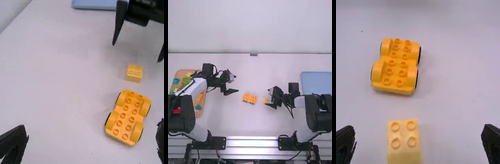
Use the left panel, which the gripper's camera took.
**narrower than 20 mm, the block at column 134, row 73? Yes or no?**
No

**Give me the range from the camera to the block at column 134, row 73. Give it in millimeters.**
288 mm

